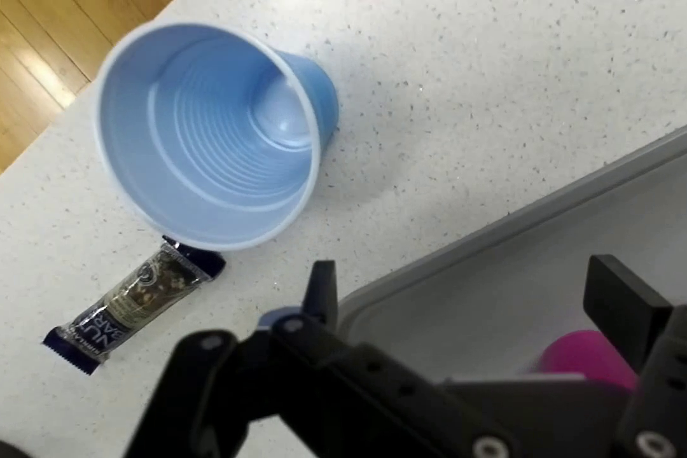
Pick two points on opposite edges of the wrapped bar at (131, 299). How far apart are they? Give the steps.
True size ≈ 3.6 cm
Edges: (119, 283), (149, 322)
Apparent size = sqrt((149 - 119)^2 + (322 - 283)^2) = 49 px
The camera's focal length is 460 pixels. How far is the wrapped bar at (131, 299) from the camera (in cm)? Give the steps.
Distance = focal length * true size / apparent size = 460 * 3.6 / 49 = 33.8 cm
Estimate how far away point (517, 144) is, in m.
0.284
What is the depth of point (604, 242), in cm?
29.8
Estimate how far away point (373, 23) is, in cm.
26.8
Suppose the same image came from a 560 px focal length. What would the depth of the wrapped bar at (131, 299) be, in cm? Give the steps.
Distance = focal length * true size / apparent size = 560 * 3.6 / 49 = 41.1 cm
